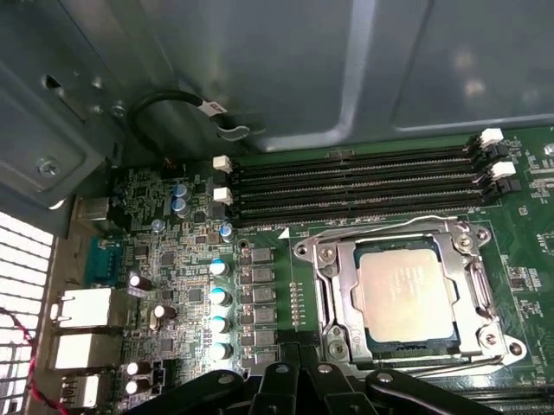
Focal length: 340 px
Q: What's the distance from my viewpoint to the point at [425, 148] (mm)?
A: about 198 millimeters
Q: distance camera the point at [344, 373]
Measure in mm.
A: about 113 millimeters
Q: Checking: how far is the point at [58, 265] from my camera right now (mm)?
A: about 160 millimeters
